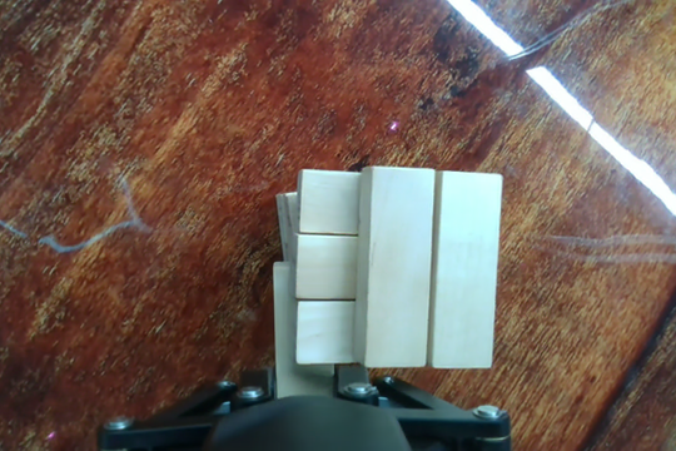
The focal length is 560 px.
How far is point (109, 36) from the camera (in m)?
0.292
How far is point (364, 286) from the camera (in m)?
0.216
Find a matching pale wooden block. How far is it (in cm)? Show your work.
Position in the image: (467, 189)
Edge pixels: (460, 367), (469, 173)
Apparent size = sqrt((469 - 460)^2 + (367 - 173)^2) = 194 px
True size ≈ 7.5 cm
Depth = focal length * true size / apparent size = 560 * 7.5 / 194 = 21.6 cm
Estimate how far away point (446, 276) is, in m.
0.218
